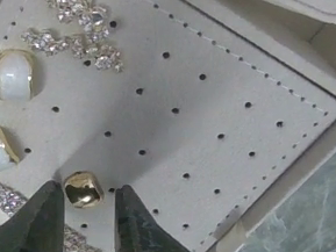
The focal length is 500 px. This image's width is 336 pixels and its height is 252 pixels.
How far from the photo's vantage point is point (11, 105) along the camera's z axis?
0.131m

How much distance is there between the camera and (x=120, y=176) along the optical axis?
149mm

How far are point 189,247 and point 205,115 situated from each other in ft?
0.167

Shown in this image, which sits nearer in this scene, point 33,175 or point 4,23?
point 4,23

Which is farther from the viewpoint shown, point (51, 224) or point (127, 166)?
point (127, 166)

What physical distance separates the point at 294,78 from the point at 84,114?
2.26 inches

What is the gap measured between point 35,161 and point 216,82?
0.182 feet

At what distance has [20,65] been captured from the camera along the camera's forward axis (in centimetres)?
12.2

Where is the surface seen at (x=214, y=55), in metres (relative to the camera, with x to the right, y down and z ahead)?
(0.012, -0.018, 0.132)

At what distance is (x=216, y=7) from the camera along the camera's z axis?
0.124 metres

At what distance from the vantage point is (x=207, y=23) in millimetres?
127

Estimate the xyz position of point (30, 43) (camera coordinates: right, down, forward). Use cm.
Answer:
(-3.4, -2.0, 12.0)

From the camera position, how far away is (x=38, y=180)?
0.145 metres

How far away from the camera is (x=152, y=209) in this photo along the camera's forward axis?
15.7 cm

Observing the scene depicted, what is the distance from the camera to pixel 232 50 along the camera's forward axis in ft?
0.433

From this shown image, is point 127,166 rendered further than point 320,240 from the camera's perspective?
No

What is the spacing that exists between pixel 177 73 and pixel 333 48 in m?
0.055
